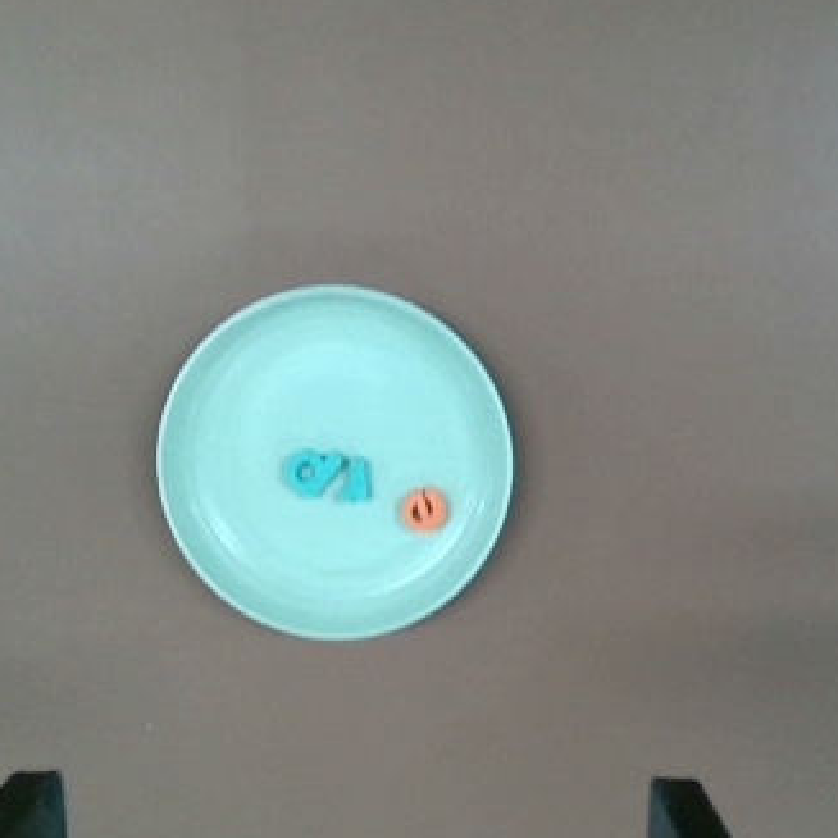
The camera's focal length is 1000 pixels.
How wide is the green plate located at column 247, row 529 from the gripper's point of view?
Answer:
20.0 cm
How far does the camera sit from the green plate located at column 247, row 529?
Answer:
57.7 cm
